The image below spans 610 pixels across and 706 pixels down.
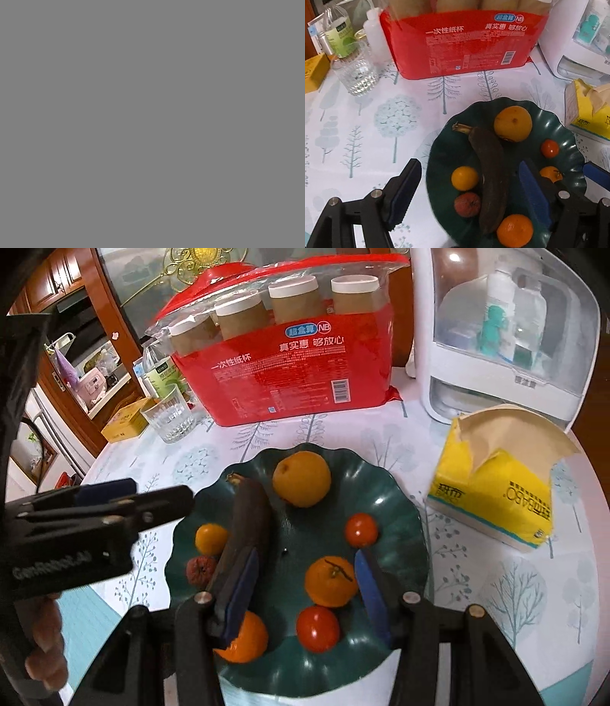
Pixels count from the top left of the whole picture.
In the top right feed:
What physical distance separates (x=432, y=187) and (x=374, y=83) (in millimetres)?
243

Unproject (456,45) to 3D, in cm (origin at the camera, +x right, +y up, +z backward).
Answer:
(-0.4, 12.5, -23.7)

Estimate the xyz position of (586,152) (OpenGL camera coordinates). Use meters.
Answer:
(0.242, -0.056, -0.234)

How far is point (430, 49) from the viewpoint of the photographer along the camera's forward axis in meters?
0.23

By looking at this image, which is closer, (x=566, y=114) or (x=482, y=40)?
(x=482, y=40)

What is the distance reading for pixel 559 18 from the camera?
228mm

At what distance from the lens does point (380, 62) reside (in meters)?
0.33

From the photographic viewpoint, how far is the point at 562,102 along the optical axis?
11.32 inches

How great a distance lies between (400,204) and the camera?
3.05 inches

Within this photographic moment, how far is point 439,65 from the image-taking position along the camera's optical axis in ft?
0.91

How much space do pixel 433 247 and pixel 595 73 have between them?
482 mm

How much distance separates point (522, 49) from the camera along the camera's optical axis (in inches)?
10.69

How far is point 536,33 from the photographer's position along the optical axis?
0.24 m

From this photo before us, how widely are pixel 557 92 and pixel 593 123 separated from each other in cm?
11.3

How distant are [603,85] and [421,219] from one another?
1.135ft

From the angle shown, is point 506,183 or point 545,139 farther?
point 545,139

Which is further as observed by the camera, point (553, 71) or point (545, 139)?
point (553, 71)

